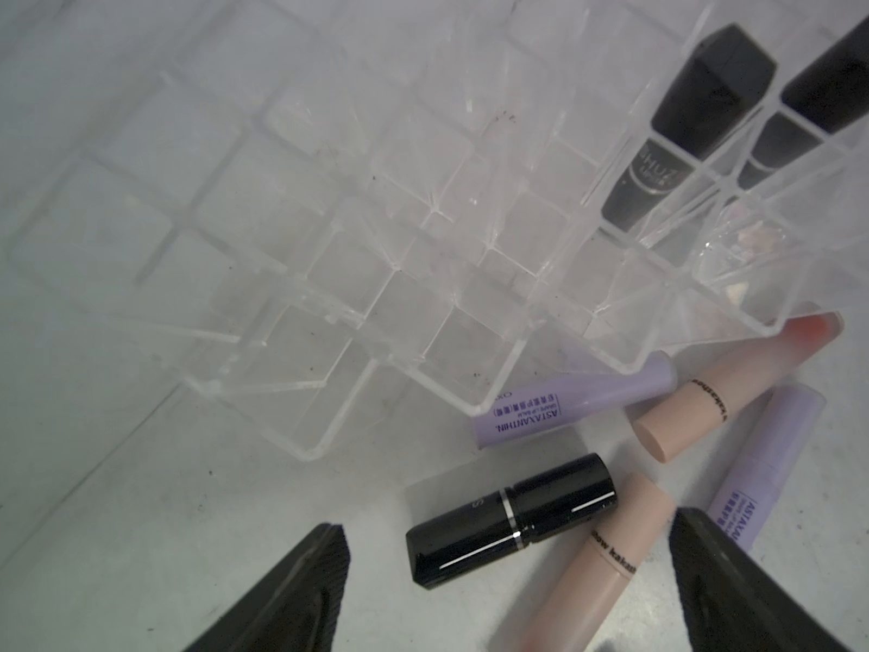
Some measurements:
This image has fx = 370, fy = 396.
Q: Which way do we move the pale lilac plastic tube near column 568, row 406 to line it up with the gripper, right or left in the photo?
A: Left
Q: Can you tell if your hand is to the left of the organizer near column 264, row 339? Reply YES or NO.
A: NO
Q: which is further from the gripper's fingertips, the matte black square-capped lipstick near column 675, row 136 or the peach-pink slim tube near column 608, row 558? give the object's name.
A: The matte black square-capped lipstick
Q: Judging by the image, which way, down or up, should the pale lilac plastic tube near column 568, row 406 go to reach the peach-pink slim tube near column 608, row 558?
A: Down
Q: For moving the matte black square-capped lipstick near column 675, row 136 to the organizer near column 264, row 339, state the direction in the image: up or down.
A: Down
